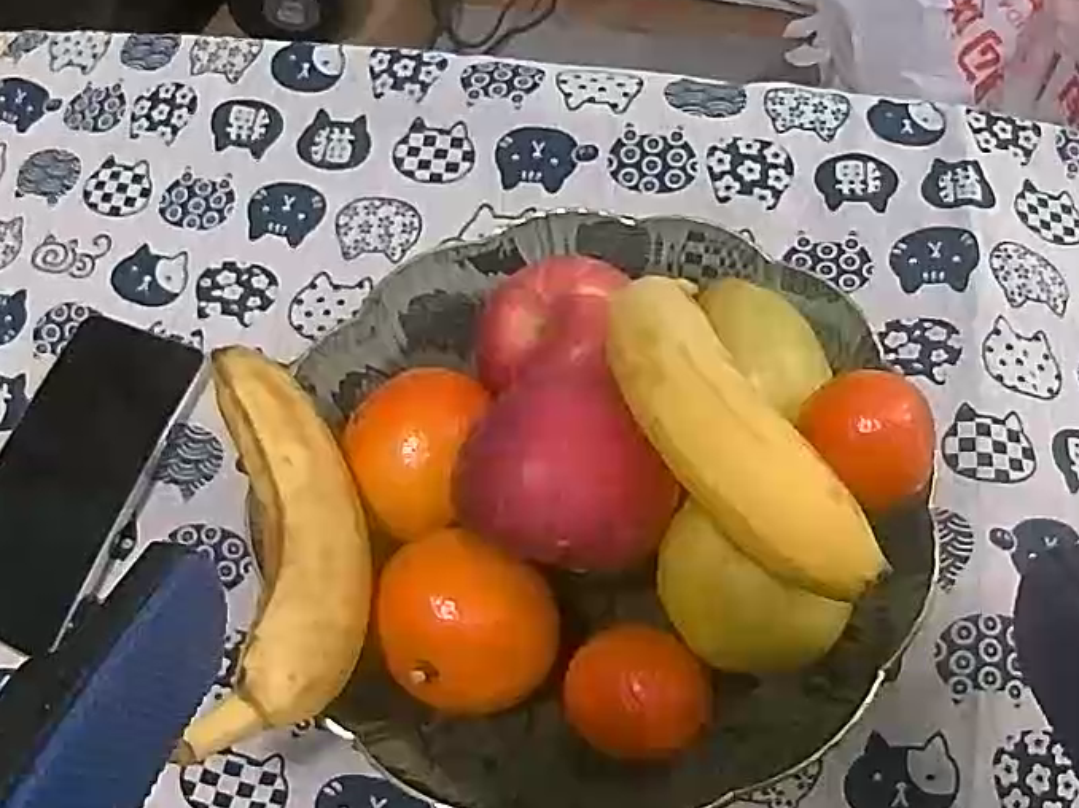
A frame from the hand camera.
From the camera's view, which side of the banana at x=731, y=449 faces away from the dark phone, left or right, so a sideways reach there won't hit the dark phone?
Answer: right
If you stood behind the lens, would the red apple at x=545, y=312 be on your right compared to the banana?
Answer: no
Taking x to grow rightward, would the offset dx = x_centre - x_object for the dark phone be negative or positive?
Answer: positive
